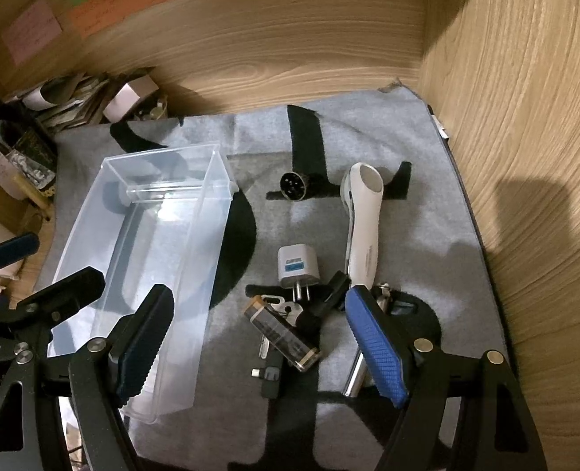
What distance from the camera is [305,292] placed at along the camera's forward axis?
0.243 meters

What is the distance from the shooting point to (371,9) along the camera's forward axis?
10.66 inches

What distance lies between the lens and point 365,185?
256 millimetres

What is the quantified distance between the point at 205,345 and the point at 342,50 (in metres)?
0.422

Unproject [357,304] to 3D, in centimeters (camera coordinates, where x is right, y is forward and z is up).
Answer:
(2.8, 10.7, -2.8)

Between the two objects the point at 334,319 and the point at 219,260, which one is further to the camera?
the point at 219,260

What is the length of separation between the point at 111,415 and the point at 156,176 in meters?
0.307

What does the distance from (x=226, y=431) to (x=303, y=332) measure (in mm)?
115

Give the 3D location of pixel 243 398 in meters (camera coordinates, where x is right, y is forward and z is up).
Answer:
(-0.036, 0.206, -0.143)

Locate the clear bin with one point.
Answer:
(172,214)

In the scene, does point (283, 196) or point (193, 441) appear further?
point (283, 196)

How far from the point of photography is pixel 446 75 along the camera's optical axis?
0.270 m

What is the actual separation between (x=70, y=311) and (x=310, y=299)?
18.9 cm

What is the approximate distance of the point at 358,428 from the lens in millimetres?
183

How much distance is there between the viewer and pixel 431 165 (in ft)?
0.993

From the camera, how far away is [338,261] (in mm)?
262

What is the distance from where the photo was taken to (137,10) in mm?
245

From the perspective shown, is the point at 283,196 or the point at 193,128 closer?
the point at 283,196
